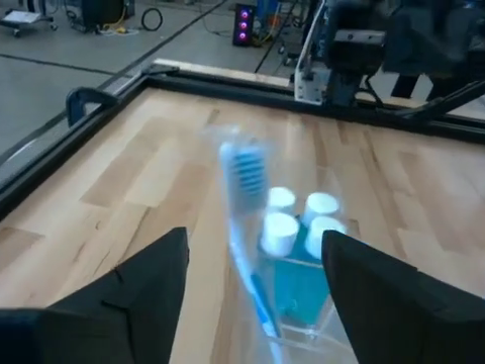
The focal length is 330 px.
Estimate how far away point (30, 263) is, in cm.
28.1
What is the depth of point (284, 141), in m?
0.509
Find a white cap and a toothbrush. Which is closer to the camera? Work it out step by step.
White cap: pixel (280, 223), depth: about 21.4 cm
Toothbrush: pixel (241, 158), depth: about 11.8 cm
Depths: 11.8 < 21.4
Closer to the camera: toothbrush
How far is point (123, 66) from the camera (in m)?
3.105
